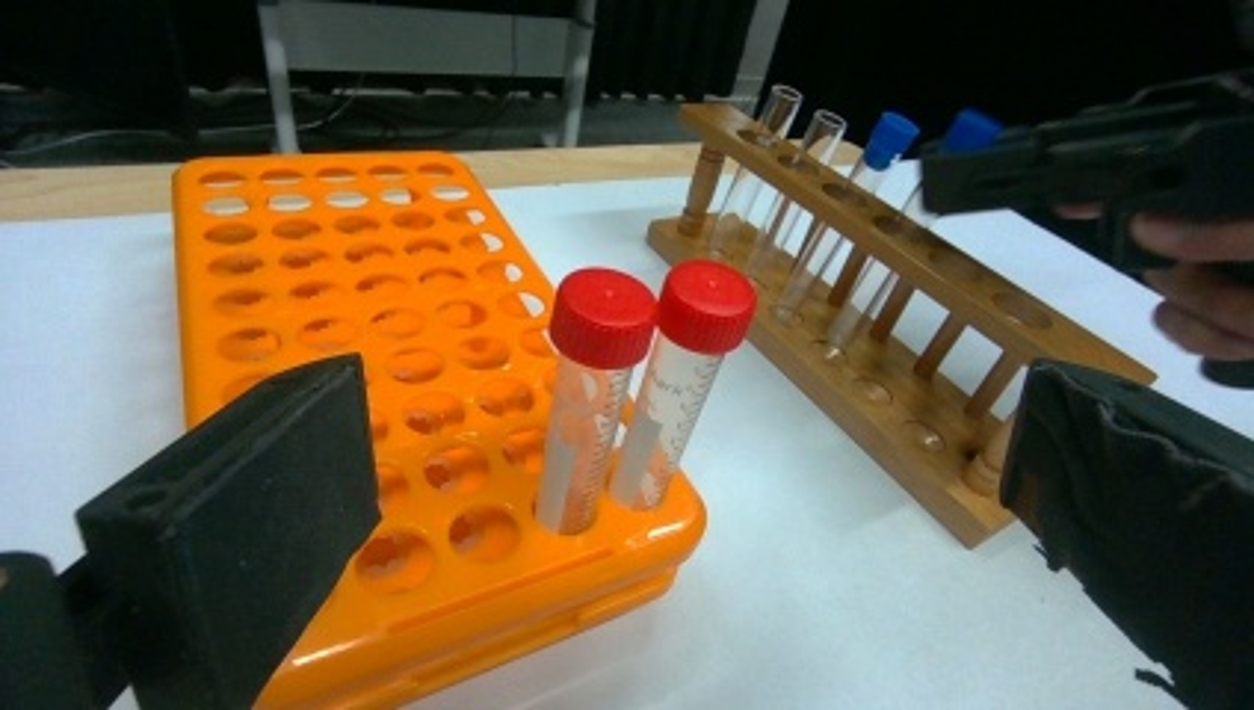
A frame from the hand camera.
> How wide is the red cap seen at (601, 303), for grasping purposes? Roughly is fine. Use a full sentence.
A gripper closing on the red cap seen at (601, 303) needs an opening of about 2 cm.
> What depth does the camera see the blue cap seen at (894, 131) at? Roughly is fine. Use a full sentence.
Relative to the camera, the blue cap seen at (894, 131) sits at a depth of 26 cm.
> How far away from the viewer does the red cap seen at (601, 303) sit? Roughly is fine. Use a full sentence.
Seen from the camera, the red cap seen at (601, 303) lies at a depth of 13 cm.
